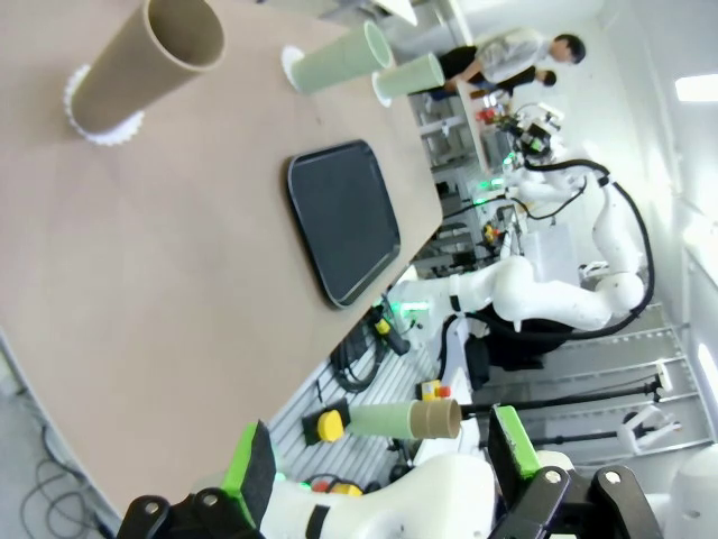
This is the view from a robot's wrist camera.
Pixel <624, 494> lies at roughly 73 mm from the camera.
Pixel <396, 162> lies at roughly 1003 mm from the camera.
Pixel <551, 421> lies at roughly 3426 mm from the camera.
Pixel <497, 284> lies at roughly 1063 mm from the camera.
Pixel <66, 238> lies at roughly 302 mm from the camera.
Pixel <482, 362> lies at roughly 2689 mm from the camera.
